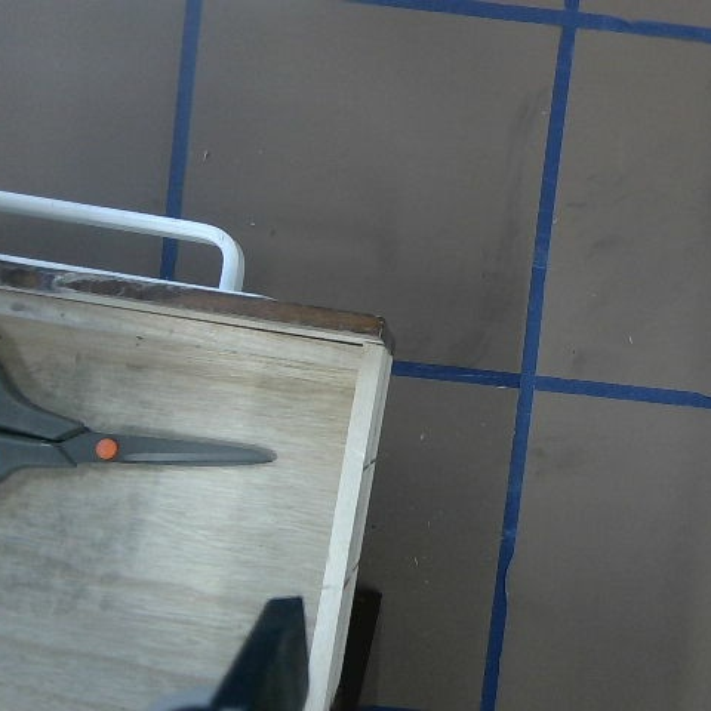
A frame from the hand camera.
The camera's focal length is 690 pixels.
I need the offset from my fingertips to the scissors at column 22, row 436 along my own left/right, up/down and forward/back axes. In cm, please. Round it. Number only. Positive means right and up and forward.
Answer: [-23, 0, 18]
